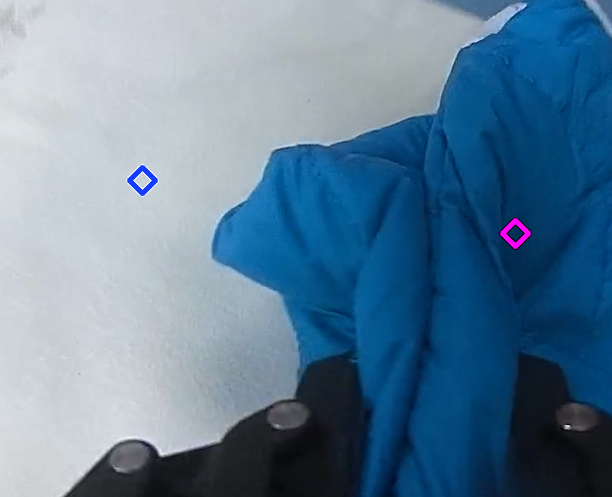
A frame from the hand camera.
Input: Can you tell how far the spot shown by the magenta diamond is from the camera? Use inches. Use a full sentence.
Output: The z-distance from the camera to the spot shown by the magenta diamond is 6 in.
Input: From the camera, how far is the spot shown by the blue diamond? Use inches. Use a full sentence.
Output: From the lens, the spot shown by the blue diamond is about 7 in away.
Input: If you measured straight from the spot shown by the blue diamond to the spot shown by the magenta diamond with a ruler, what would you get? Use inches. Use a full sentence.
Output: The distance of the spot shown by the blue diamond from the spot shown by the magenta diamond is about 5 in.
